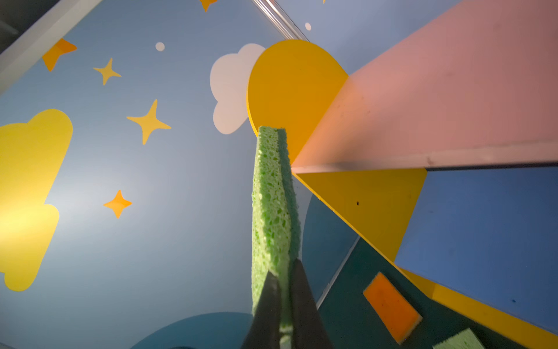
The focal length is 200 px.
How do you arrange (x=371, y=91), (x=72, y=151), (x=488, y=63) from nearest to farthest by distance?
(x=488, y=63)
(x=371, y=91)
(x=72, y=151)

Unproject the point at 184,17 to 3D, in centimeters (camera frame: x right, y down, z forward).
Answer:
(-26.0, -35.7, 52.6)

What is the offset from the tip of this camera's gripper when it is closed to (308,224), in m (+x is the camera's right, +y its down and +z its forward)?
(0.094, 0.153, 0.563)

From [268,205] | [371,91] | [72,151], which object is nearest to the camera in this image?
[268,205]

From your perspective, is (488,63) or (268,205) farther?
(488,63)

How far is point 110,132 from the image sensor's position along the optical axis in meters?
0.492

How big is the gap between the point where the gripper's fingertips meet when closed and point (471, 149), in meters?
0.114

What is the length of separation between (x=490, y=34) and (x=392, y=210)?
29.8 centimetres

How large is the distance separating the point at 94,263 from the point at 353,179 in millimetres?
651

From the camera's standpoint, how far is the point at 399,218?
37.8cm

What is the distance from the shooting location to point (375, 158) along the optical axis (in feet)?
0.505

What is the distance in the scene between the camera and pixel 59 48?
45.6 cm

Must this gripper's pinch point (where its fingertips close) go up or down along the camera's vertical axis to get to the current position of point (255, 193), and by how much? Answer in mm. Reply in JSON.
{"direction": "up", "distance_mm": 34}

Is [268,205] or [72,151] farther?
[72,151]

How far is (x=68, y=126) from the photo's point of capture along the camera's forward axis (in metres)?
0.467

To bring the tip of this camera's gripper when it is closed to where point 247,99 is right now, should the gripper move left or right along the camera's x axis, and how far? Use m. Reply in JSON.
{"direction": "left", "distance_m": 0.047}

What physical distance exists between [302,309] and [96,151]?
0.629m

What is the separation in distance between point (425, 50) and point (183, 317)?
764 millimetres

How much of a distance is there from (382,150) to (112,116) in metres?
0.613

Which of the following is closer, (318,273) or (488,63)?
(488,63)

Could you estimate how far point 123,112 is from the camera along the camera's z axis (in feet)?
1.632

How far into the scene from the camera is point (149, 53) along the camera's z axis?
508 mm

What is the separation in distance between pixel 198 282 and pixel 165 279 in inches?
3.45

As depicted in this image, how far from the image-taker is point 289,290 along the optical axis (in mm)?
77

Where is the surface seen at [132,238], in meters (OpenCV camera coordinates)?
(-0.389, 0.196, 0.514)

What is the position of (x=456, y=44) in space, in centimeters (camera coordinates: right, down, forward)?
(14.8, -9.1, 16.5)

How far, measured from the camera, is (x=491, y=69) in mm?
121
